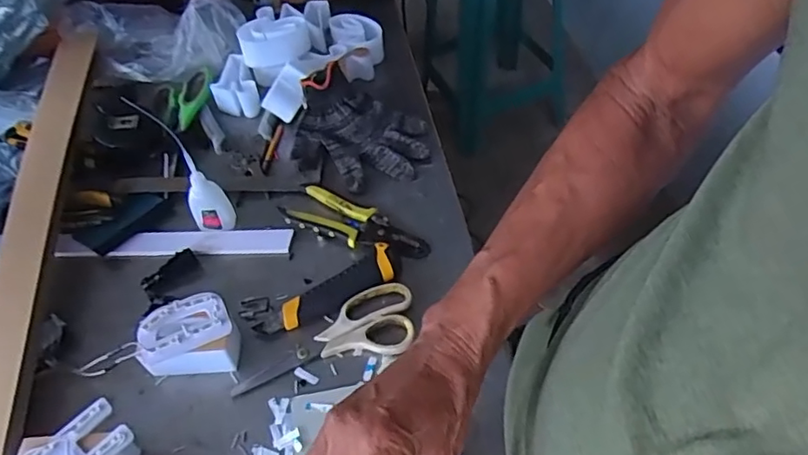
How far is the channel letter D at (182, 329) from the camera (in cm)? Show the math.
Edge pixels: (136, 334), (240, 334)
True size ≈ 10.0 cm
Size in the image = 240 − 136 = 104 px
Focal length ≈ 580 px
Depth = focal length × true size / size in the image = 580 × 10.0 / 104 = 55.8 cm
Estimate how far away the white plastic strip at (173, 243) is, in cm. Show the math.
Edge pixels: (56, 246), (292, 241)
True size ≈ 26.8 cm
Size in the image = √((292 − 56)² + (246 − 241)²) = 236 px
Depth = focal length × true size / size in the image = 580 × 26.8 / 236 = 65.9 cm
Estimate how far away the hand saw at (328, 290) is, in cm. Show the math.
Edge pixels: (244, 319), (392, 256)
True size ≈ 16.6 cm
Size in the image = √((392 − 244)² + (319 − 256)²) = 161 px
Depth = focal length × true size / size in the image = 580 × 16.6 / 161 = 59.8 cm
